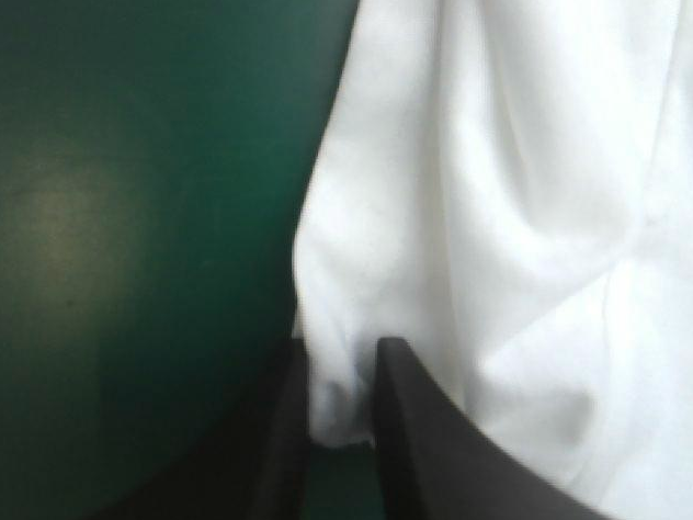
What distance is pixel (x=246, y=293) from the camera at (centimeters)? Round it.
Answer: 12cm
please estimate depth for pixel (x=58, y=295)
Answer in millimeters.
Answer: 115mm
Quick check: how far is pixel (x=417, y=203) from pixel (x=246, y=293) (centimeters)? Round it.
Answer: 4cm
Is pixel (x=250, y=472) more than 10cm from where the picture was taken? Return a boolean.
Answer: False
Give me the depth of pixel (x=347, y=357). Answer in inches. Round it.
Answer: 5in
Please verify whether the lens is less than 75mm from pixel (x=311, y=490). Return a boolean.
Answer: False
